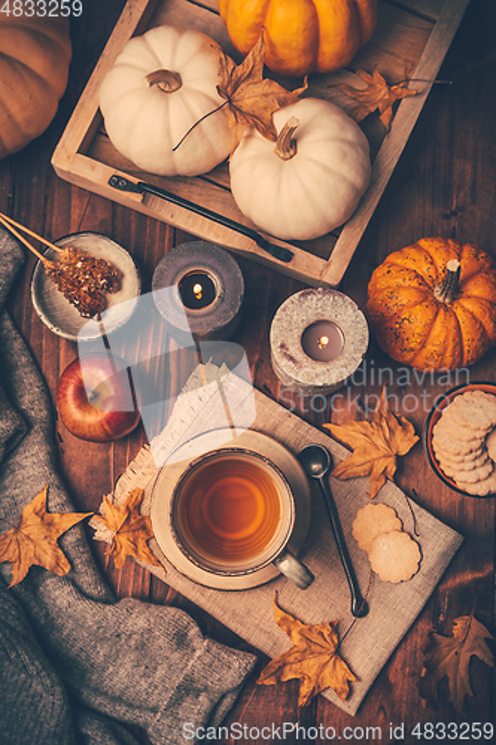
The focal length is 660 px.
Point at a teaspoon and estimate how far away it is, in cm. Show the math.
Pixel: (319, 473)
Edges: (312, 444), (362, 616)
Apparent size = sqrt((362 - 312)**2 + (616 - 444)**2) = 179 px
Real size ~ 15.3 cm
Depth = focal length * real size / apparent size = 660 * 15.3 / 179 = 56.4 cm
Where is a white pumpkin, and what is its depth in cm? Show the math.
Pixel: (167, 103)
Edges: (152, 29), (180, 175)
Apparent size = sqrt((180 - 152)**2 + (175 - 29)**2) = 149 px
Real size ~ 12.0 cm
Depth = focal length * real size / apparent size = 660 * 12.0 / 149 = 53.2 cm
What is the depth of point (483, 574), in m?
0.580
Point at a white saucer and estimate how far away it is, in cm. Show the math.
Pixel: (180, 468)
Edges: (166, 555), (289, 450)
Apparent size = sqrt((289 - 166)**2 + (555 - 450)**2) = 162 px
Real size ~ 13.6 cm
Depth = focal length * real size / apparent size = 660 * 13.6 / 162 = 55.4 cm
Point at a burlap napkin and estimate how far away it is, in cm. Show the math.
Pixel: (315, 550)
Edges: (175, 407), (398, 642)
Apparent size = sqrt((398 - 175)**2 + (642 - 407)**2) = 324 px
Real size ~ 27.8 cm
Depth = focal length * real size / apparent size = 660 * 27.8 / 324 = 56.6 cm
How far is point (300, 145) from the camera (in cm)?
51.8
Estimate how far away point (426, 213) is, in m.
0.612
